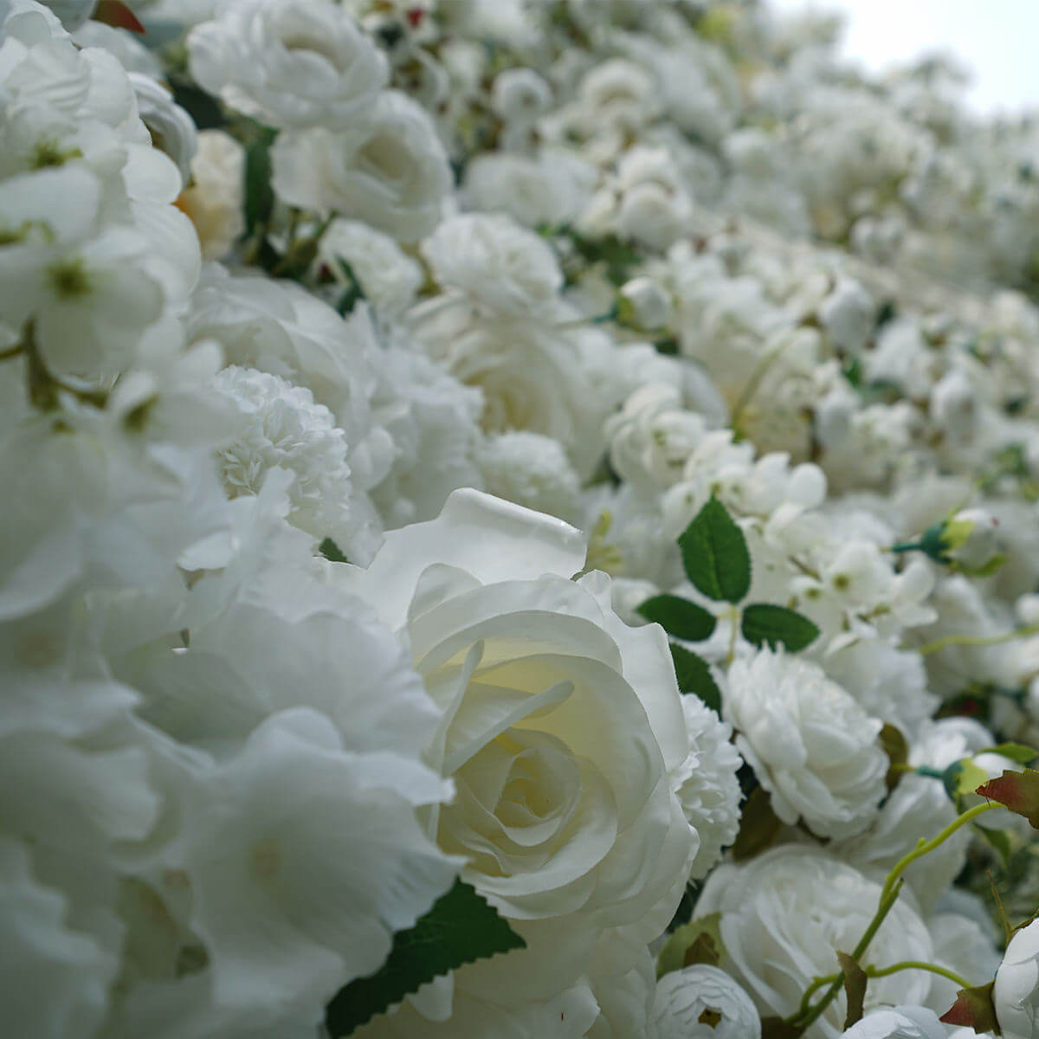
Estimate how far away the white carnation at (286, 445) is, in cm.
32.0
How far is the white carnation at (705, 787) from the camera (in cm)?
34.2
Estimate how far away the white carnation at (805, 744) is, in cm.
42.7
